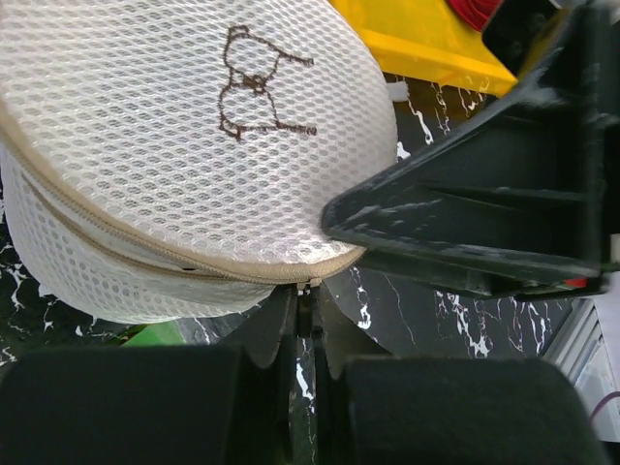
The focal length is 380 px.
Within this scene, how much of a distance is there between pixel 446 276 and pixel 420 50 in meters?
0.250

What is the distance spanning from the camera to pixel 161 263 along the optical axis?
0.373 feet

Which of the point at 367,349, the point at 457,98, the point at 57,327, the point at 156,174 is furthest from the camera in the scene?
the point at 457,98

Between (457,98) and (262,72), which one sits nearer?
(262,72)

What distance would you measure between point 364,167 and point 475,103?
0.414 metres

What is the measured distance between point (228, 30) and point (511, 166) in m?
0.110

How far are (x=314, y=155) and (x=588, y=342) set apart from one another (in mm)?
729

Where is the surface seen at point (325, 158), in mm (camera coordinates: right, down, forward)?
(5, -29, 141)

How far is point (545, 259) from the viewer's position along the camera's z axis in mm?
111

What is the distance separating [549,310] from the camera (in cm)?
57.3

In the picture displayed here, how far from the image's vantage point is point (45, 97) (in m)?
0.099

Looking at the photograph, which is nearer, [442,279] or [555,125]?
[555,125]

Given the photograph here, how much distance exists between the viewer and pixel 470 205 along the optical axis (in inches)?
4.99

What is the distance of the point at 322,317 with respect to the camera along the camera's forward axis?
0.324 feet

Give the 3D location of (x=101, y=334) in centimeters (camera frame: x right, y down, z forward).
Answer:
(-12.8, 6.0, 22.8)

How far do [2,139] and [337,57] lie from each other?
11.9 centimetres

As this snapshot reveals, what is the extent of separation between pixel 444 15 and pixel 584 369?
60.2 cm

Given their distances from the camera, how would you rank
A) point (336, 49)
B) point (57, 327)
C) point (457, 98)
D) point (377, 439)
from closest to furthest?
point (377, 439)
point (336, 49)
point (57, 327)
point (457, 98)

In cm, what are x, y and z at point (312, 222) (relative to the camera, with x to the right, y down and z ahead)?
(0.0, -0.5, 12.9)

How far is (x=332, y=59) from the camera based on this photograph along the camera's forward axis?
154 mm

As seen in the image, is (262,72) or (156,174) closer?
(156,174)

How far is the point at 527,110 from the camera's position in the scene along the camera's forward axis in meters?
0.130

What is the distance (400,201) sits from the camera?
127mm
